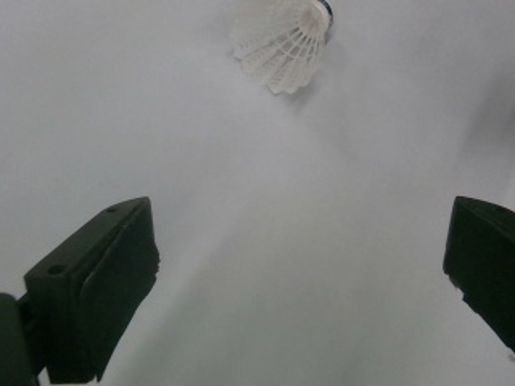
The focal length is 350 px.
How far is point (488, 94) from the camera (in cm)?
29.0
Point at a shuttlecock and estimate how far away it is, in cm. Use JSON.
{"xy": [287, 39], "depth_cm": 25.5}
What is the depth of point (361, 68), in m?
0.265
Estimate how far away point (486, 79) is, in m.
0.296
